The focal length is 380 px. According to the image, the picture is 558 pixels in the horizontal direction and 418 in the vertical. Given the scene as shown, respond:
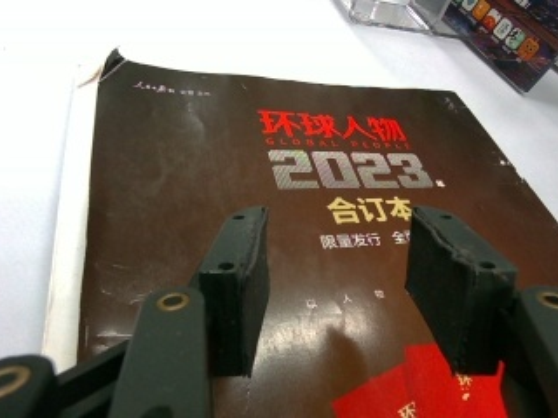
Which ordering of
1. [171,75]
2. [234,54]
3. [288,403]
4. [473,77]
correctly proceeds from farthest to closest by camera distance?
[473,77], [234,54], [171,75], [288,403]

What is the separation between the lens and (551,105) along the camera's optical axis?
28.4 centimetres

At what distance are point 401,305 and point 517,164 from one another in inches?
5.62

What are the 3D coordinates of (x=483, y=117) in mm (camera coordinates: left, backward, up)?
(-138, -245, 62)

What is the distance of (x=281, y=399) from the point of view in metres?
0.107

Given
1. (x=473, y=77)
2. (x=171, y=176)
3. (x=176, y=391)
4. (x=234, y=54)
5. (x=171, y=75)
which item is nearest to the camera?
(x=176, y=391)

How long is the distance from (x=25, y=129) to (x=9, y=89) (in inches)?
1.04

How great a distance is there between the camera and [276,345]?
11.6cm

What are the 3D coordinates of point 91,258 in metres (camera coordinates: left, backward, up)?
(0.058, -0.122, -0.015)

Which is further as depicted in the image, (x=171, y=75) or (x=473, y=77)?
(x=473, y=77)

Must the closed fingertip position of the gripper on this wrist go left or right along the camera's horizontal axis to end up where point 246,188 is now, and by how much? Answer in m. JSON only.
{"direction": "left", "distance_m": 0.031}

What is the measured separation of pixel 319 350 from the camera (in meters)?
0.118

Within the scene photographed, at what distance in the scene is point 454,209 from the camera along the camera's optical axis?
0.575 ft

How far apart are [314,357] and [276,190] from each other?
69 mm

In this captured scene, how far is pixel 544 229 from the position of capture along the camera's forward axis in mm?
183

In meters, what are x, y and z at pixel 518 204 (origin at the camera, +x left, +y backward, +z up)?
(-0.127, -0.190, 0.002)

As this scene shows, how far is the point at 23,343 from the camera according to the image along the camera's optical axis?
4.21 inches

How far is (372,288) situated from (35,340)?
0.345 ft

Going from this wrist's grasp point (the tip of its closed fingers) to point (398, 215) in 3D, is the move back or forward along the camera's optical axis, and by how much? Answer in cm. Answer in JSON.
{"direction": "forward", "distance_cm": 5.1}

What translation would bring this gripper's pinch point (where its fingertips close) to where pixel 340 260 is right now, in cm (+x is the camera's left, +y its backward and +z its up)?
(-0.5, -3.0, -1.2)

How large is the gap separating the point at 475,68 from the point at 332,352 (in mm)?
274

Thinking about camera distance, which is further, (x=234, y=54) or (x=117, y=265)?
(x=234, y=54)

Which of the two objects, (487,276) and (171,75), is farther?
(171,75)

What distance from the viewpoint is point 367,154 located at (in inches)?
7.33

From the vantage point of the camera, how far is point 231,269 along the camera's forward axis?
73 mm

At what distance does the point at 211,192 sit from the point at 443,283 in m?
0.096

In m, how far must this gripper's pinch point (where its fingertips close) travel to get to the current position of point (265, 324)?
0.037
